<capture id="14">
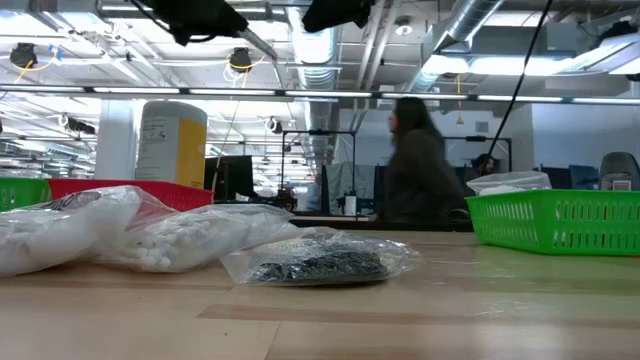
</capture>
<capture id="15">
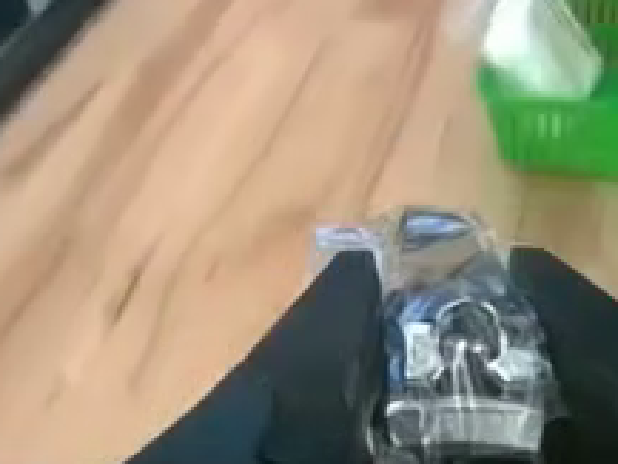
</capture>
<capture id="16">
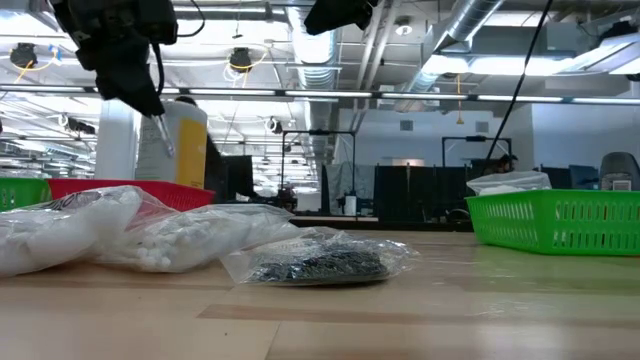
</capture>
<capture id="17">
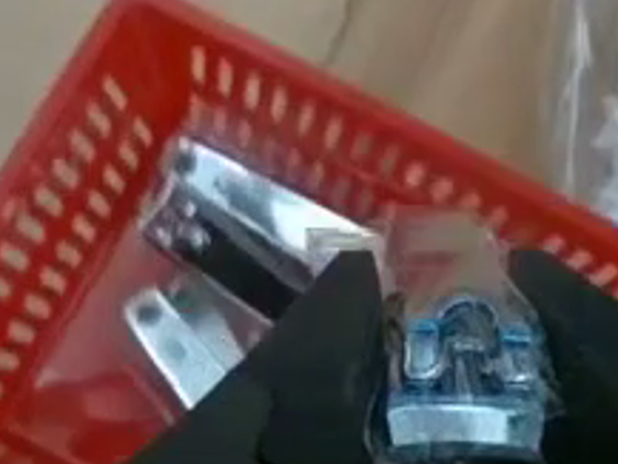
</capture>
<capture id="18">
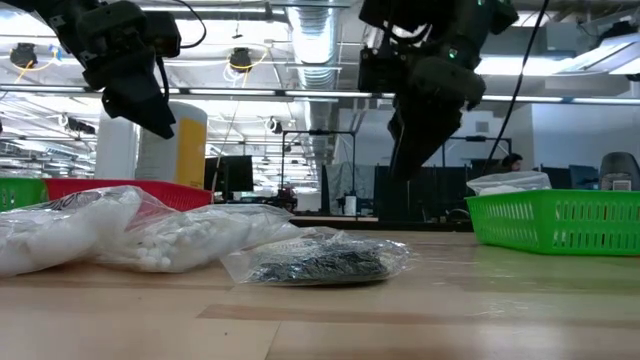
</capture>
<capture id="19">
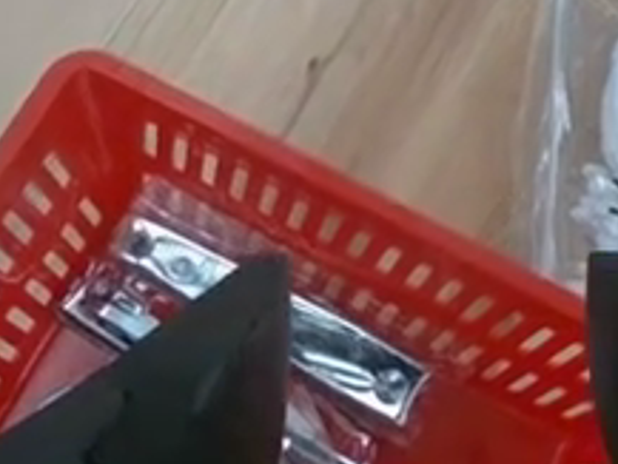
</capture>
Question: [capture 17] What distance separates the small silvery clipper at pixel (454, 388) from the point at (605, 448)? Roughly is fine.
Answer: 15 mm.

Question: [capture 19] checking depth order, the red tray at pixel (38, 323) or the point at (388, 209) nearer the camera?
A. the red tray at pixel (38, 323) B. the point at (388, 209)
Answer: B

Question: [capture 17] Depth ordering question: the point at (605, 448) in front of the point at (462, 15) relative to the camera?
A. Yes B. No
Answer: A

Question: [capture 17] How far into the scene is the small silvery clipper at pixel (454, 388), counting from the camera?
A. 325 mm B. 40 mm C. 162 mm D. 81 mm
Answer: D

